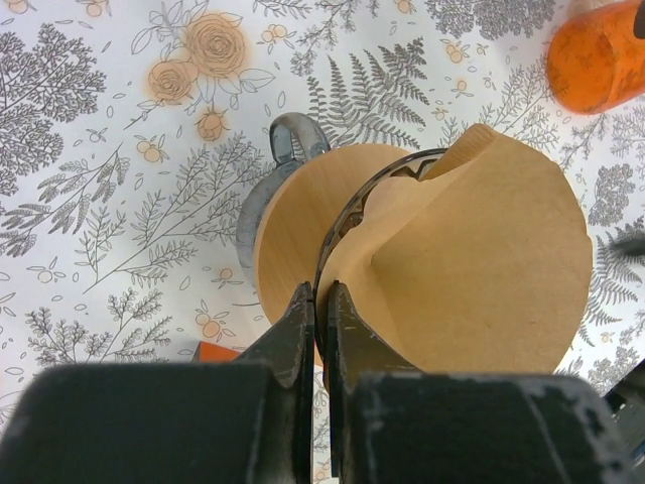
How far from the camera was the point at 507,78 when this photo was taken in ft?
1.141

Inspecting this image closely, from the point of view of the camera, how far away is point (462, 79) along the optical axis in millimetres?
335

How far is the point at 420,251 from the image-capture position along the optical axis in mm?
176

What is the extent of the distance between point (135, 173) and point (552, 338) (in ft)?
0.862

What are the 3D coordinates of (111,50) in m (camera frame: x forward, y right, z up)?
(0.259, -0.144, 0.127)

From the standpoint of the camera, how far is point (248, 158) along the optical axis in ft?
0.951

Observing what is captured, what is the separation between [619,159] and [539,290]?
0.332m

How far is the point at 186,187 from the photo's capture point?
10.99 inches

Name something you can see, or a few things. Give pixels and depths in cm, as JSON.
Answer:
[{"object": "dripper", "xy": [297, 207], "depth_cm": 18.2}, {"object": "coffee filter", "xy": [484, 262], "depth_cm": 16.6}]

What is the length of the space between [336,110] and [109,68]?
0.159 meters

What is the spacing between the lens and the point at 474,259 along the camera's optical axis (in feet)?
0.549

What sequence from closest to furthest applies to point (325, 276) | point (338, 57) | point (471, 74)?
1. point (325, 276)
2. point (338, 57)
3. point (471, 74)

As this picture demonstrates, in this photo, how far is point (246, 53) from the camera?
28.4cm

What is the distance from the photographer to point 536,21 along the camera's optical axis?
13.86 inches

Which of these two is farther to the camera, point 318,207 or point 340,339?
point 318,207

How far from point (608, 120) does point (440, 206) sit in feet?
1.115

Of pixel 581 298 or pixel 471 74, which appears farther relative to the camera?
pixel 471 74

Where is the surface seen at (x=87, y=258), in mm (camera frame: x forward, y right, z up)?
(264, -163, -10)
